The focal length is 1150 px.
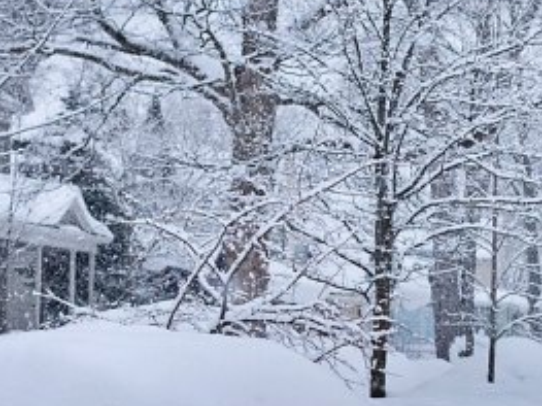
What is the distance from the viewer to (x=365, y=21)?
11.2 metres

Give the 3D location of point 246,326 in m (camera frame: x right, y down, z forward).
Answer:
(-0.21, 1.07, 9.98)

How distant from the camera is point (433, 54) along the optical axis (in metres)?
11.7

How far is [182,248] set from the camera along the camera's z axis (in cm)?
1112

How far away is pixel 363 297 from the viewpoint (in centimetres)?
1132

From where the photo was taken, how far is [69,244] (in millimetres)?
29874

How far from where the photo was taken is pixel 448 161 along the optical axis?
10.8m

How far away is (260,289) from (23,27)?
13.0 feet

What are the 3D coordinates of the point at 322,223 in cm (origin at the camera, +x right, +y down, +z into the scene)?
(52, 21, 1150)

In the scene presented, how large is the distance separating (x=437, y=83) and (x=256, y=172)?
237 cm

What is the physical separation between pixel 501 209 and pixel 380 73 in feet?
5.97

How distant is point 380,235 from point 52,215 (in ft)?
60.2

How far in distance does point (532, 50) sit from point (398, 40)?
8.87 feet

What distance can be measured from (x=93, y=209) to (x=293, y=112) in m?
18.5

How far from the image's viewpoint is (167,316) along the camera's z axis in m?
10.2

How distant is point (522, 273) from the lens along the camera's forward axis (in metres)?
21.9

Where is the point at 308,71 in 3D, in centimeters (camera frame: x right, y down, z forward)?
(39, -135, 1198)

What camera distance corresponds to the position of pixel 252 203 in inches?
397
